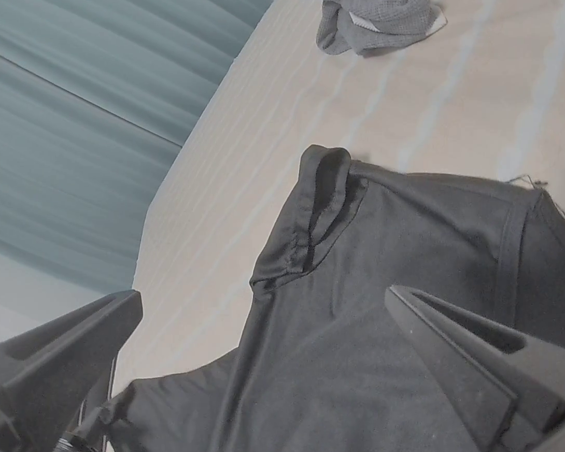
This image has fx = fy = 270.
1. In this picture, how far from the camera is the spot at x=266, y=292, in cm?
28
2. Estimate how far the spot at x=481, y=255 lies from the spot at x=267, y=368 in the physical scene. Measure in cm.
21
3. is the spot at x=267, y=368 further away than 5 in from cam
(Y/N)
Y
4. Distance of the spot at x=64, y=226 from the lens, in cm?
159
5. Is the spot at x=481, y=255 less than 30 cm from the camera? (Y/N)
Y
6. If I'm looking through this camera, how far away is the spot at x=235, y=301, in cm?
34
